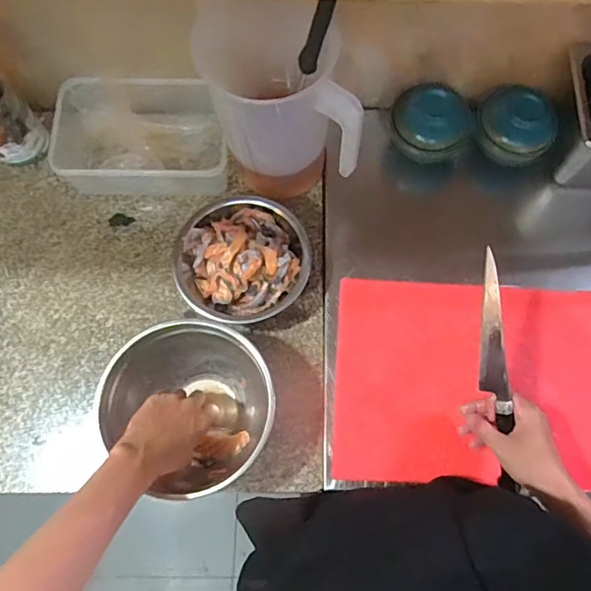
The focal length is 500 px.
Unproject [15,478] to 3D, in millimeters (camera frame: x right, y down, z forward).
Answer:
(-380, 250, 692)

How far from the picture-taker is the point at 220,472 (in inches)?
25.25

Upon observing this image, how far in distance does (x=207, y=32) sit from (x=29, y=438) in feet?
2.056

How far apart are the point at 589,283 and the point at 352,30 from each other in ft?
1.788

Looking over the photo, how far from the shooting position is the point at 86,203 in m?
0.824

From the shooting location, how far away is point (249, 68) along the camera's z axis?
0.765 metres

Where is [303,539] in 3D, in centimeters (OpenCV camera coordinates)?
(0.8, 23.5, 46.9)

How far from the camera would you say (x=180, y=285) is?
71.6 cm

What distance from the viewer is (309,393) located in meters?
0.704

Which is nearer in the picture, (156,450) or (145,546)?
(156,450)

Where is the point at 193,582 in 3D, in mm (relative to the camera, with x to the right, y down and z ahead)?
(-307, 870, 1489)

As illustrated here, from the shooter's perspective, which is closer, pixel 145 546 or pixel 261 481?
pixel 261 481

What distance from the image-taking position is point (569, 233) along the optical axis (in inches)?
32.10

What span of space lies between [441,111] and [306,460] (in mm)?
560

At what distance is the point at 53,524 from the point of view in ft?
1.486

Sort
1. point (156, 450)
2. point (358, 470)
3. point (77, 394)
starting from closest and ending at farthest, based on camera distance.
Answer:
1. point (156, 450)
2. point (358, 470)
3. point (77, 394)

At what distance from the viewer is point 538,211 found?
835mm

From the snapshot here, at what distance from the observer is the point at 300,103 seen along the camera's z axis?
24.49 inches

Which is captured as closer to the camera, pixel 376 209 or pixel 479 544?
pixel 479 544

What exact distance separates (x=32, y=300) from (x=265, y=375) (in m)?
0.402

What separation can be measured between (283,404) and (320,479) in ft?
0.376

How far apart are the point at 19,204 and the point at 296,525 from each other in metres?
0.663

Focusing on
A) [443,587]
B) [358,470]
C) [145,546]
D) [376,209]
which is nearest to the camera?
[443,587]
